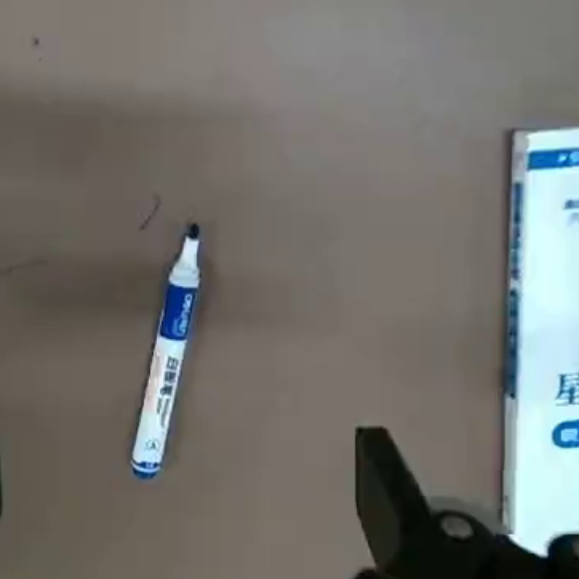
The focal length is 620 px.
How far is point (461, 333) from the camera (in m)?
0.317
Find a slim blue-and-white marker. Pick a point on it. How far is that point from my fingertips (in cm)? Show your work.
Where the fingertips would meet: at (182, 434), depth ≈ 15.6 cm
Slim blue-and-white marker: at (184, 279), depth ≈ 30.1 cm
Forward = object depth - fingertip depth = 30.1 - 15.6 = 14.5 cm
Right of the fingertips ≈ -0.7 cm
Down from the fingertips ≈ -2.5 cm
Straight-line distance = √(forward² + right² + down²) = √(14.5² + (-0.7)² + (-2.5)²) = 14.7 cm
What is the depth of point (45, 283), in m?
0.314
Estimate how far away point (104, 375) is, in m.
0.323
